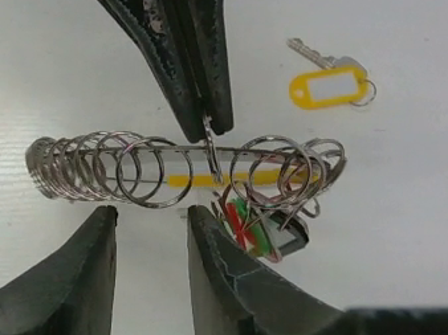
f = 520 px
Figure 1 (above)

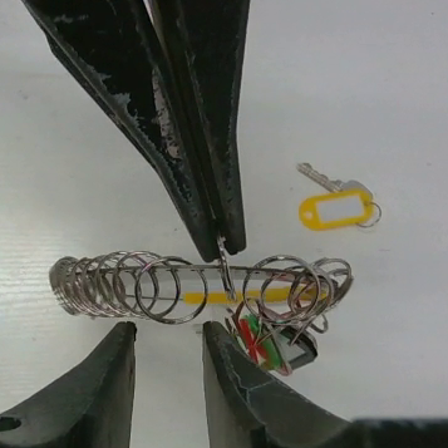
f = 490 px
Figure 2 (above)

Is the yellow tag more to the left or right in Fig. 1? right
